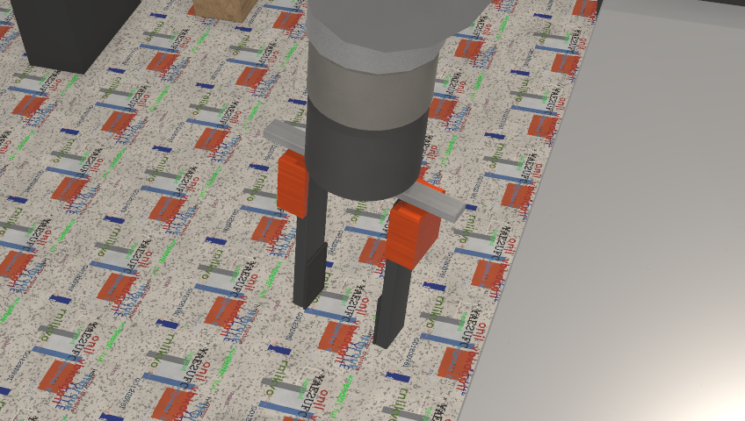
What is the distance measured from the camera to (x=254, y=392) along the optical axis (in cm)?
220.5

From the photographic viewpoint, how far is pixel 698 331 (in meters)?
1.07

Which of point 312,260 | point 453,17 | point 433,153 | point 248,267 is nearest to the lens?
point 453,17

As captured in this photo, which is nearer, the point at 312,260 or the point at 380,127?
the point at 380,127

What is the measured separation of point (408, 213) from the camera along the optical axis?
26.73 inches

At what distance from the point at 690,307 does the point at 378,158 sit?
0.54 metres

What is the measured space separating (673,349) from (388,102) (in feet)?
1.76

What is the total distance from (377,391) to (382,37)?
5.485 feet

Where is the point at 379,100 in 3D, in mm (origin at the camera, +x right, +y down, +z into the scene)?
(4, -55, 619)

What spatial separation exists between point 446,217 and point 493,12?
2.38 metres

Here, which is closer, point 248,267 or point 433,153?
point 248,267

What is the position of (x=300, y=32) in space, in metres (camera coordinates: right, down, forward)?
(-0.170, -0.423, 2.975)

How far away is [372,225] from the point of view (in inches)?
98.07

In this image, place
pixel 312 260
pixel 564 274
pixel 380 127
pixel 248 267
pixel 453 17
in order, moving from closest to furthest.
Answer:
pixel 453 17
pixel 380 127
pixel 312 260
pixel 564 274
pixel 248 267

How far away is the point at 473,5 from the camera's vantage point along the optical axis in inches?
22.18

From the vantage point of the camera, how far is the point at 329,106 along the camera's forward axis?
2.069ft

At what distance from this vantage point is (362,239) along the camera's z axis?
8.084 ft

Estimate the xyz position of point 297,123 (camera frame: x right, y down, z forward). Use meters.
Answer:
(-0.164, -0.191, 2.734)

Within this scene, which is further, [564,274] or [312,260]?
[564,274]

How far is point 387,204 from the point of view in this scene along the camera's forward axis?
253.2cm

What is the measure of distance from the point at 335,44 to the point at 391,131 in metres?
0.06

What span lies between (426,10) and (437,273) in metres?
1.84

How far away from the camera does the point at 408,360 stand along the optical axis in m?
2.24
